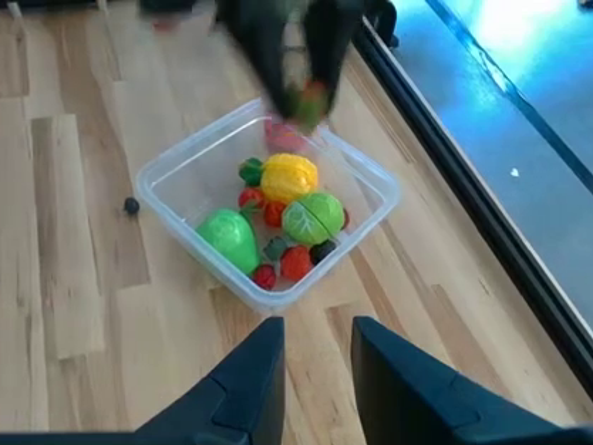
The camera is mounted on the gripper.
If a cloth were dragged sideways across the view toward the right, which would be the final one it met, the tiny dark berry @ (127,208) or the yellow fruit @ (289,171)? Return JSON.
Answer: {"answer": "the yellow fruit"}
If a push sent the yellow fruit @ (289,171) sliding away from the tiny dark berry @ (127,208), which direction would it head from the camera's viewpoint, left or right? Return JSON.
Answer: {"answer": "right"}
